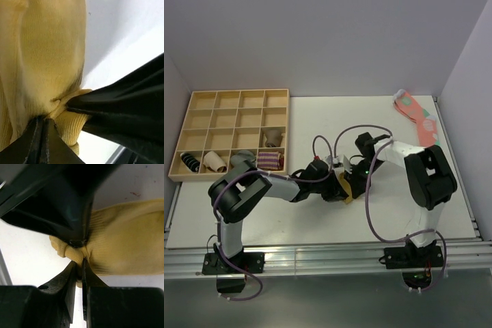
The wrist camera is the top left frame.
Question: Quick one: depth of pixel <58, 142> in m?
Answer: 0.100

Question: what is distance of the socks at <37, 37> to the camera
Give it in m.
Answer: 0.117

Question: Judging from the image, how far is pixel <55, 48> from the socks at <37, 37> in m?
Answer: 0.014

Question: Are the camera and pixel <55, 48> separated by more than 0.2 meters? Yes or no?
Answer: no

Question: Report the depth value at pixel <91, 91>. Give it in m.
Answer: 0.153

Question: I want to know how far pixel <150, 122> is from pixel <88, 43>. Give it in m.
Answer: 0.079

